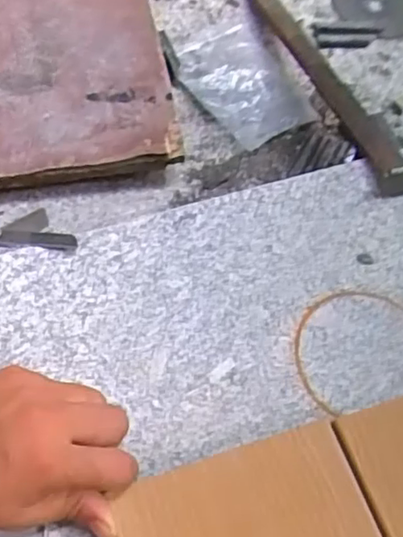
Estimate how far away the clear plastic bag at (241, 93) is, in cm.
61.8
